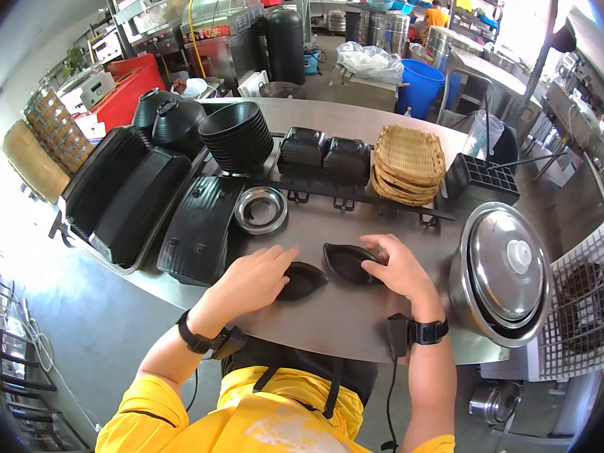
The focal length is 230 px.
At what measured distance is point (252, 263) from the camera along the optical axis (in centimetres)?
32.5

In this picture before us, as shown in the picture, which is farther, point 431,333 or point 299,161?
point 299,161

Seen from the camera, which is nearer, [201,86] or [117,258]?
[117,258]

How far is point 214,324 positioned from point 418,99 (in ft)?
7.098

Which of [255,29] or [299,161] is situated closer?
[299,161]

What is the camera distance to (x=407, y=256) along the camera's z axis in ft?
1.100

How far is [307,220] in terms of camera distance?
0.477 m

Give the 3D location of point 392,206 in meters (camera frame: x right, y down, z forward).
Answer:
(0.192, -0.042, 0.468)

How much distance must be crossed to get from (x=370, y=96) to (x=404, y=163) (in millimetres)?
1523

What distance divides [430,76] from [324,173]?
1.987 m

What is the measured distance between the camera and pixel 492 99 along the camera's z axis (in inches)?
41.43

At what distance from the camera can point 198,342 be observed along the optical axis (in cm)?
27.3

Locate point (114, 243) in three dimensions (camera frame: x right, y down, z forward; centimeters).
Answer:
(-37.4, 3.8, 35.3)

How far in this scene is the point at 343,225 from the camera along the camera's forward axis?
482 mm

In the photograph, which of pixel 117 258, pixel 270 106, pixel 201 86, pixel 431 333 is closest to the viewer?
pixel 431 333

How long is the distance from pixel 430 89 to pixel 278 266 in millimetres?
2190

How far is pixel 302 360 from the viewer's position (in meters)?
0.551

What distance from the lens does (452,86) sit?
1321 mm

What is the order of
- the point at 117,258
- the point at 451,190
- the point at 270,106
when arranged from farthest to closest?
the point at 270,106 → the point at 451,190 → the point at 117,258

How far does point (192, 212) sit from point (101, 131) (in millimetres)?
1777

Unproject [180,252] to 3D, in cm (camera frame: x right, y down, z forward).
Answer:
(-21.1, 4.6, 36.4)

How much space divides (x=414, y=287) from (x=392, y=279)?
1.54 inches

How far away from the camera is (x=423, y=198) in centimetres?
40.8
